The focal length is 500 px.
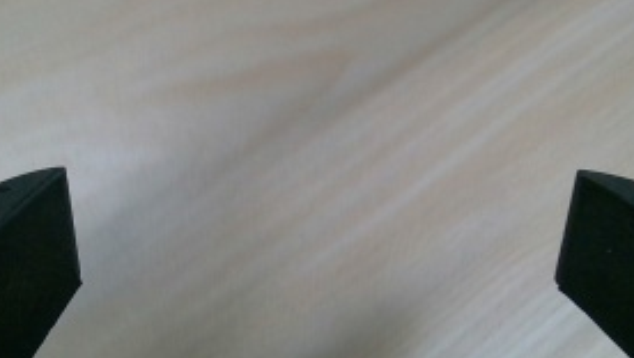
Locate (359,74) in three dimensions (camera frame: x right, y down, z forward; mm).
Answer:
(18, -45, 217)

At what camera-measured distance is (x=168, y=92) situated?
7.56 inches

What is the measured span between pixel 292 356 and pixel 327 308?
2.1cm

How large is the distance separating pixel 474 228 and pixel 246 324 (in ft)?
0.329

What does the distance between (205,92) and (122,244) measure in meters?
0.067

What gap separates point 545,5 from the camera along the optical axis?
0.253 metres

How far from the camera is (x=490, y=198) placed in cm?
21.7

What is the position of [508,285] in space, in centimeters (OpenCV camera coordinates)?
(7.7, 4.3, 21.0)

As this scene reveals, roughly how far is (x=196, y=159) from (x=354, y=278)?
0.248 ft

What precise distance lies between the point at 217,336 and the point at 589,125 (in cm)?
19.0

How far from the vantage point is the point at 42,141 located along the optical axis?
174mm

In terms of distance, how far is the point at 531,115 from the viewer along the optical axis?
232mm

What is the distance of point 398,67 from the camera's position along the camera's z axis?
0.731ft

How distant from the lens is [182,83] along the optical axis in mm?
195

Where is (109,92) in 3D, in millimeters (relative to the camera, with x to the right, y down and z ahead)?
(-81, -33, 186)

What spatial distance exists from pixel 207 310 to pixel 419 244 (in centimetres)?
8.6

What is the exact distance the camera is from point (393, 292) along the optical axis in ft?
0.644

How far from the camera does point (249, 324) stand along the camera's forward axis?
0.179 meters
